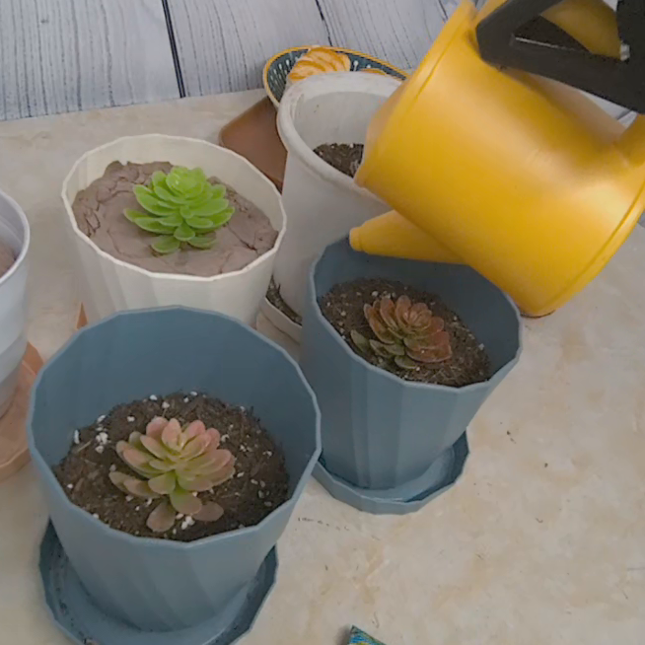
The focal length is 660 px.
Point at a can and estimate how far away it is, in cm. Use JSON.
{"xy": [508, 187], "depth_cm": 29.6}
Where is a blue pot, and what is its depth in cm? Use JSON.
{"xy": [403, 420], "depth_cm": 38.6}
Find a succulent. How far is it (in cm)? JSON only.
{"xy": [403, 329], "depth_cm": 41.7}
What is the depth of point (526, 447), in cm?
52.4
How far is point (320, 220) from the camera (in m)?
0.47
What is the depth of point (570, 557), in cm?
46.9
